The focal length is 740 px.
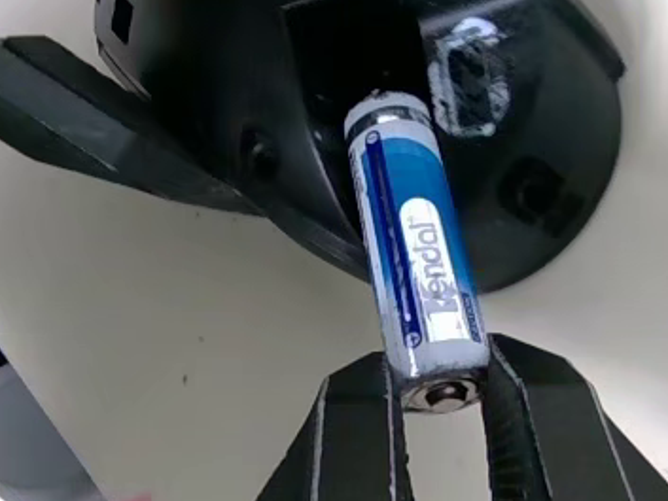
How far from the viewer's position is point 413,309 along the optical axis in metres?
0.095

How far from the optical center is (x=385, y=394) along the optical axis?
83mm

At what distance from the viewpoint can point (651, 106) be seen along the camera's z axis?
0.407ft

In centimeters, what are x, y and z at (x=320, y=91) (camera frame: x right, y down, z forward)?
(-0.2, -2.5, 11.8)

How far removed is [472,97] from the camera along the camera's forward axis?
0.117 meters

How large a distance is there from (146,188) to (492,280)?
0.061 metres

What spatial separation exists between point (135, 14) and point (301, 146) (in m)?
0.048

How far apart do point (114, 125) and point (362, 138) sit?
4.1 centimetres

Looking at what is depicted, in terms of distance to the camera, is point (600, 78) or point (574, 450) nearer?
point (574, 450)

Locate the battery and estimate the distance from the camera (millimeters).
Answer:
(415,252), 100 millimeters

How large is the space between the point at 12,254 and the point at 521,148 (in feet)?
0.413

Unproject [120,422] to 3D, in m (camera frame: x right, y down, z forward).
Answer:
(-0.047, 0.038, 0.162)

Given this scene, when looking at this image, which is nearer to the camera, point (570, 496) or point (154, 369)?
point (570, 496)

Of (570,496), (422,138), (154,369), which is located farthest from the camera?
(154,369)

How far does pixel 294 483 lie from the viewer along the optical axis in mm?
69

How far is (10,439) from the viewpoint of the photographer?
31.7 cm

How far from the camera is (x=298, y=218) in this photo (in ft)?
0.407

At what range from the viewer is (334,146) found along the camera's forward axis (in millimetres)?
118
